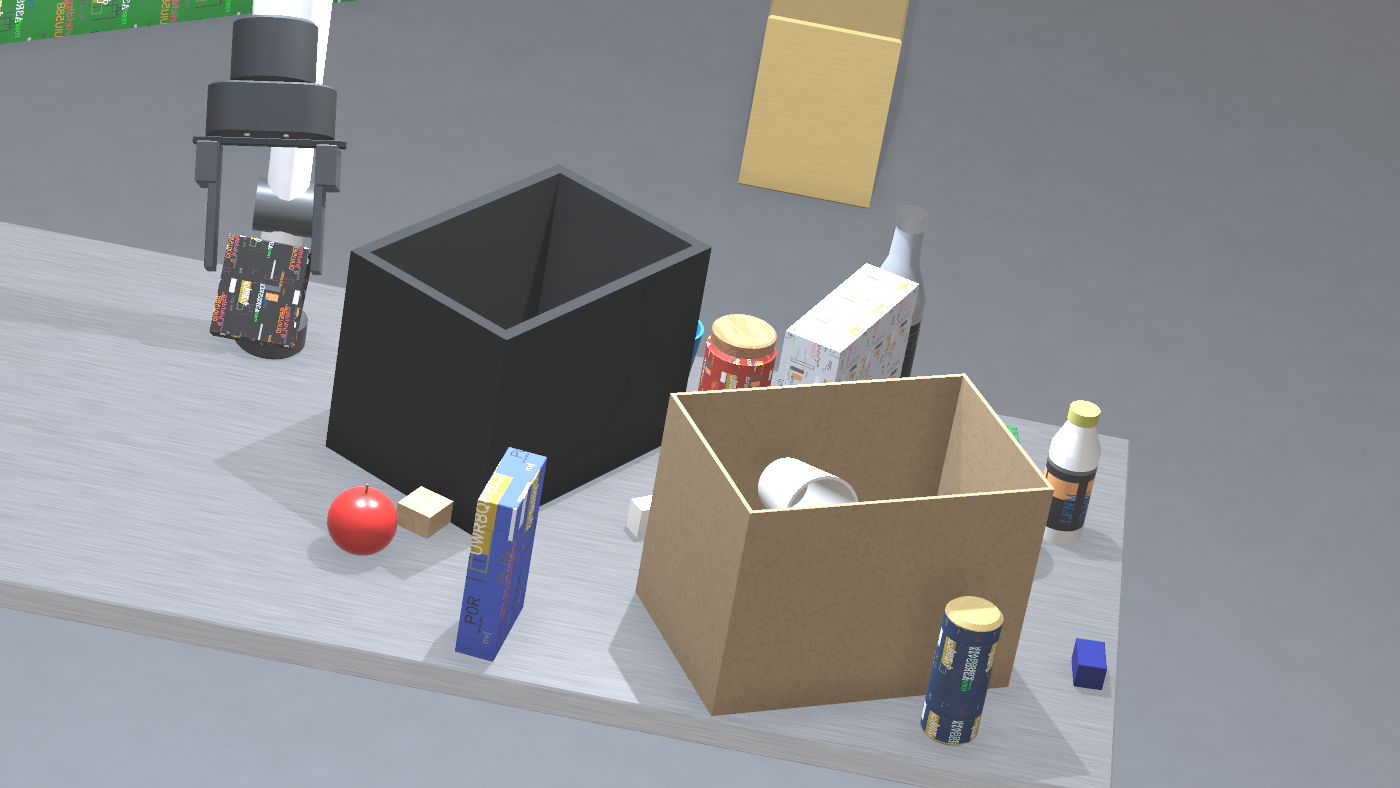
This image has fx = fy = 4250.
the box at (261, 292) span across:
7 cm
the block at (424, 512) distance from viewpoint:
401 cm
